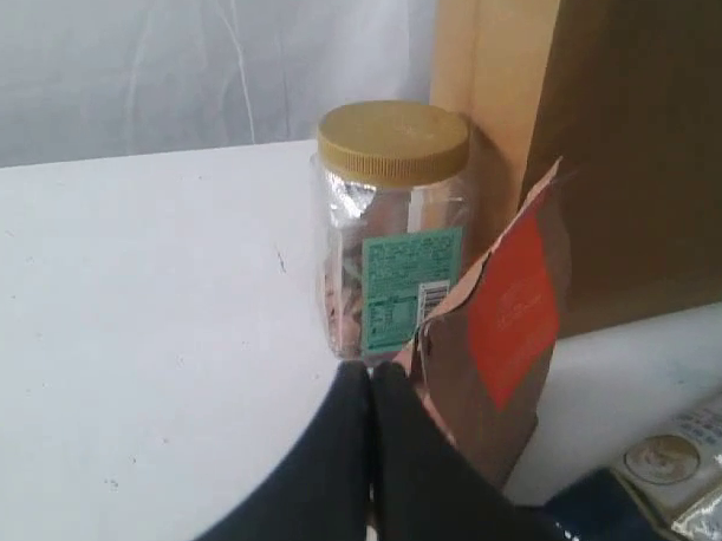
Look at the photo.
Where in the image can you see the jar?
394,228
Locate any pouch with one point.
495,323
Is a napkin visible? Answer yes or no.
No
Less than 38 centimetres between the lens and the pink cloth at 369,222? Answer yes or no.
Not in the image
